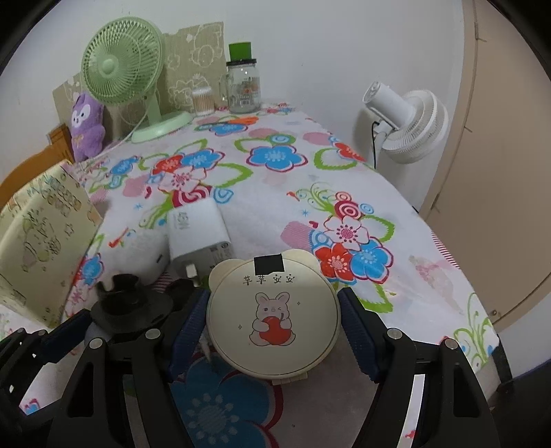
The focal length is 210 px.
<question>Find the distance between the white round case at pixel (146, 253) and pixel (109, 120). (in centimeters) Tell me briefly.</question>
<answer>The estimated distance from pixel (109, 120) to the white round case at pixel (146, 253) is 62.4 cm.</answer>
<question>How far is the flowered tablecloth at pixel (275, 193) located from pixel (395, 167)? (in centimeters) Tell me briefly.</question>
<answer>Going straight from the flowered tablecloth at pixel (275, 193) to pixel (395, 167) covers 91.6 cm.</answer>
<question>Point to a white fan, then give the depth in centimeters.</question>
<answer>(407, 121), 47.8 cm</answer>
